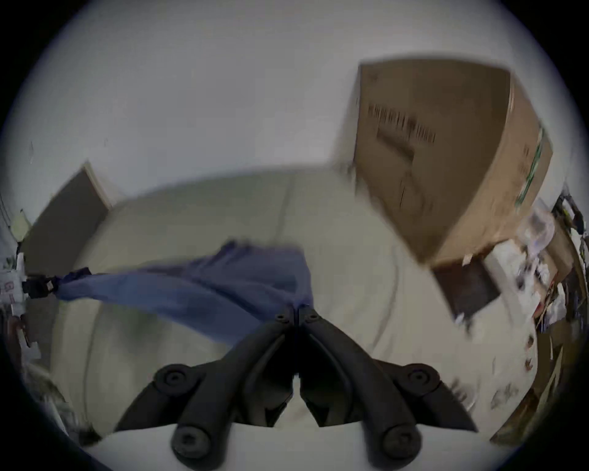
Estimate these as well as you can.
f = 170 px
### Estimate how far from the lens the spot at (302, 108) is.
56.4 centimetres

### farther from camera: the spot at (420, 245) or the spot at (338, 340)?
The spot at (420, 245)

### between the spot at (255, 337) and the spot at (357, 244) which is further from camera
The spot at (357, 244)

